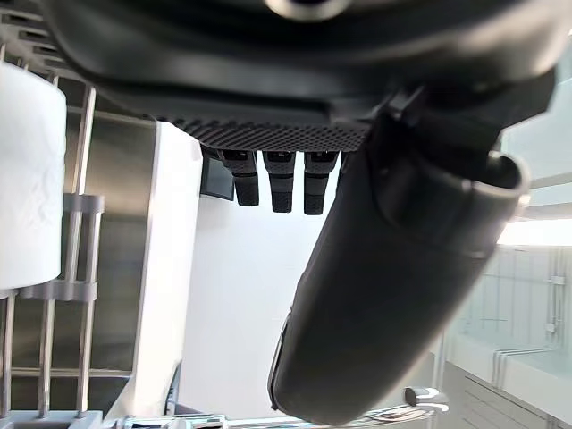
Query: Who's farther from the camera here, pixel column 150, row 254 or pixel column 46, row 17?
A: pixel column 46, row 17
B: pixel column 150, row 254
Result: B: pixel column 150, row 254
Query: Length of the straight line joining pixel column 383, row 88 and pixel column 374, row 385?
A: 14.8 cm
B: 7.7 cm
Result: B: 7.7 cm
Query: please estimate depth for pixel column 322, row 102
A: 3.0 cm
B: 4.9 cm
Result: B: 4.9 cm
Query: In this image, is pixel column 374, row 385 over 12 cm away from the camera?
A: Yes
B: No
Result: B: No
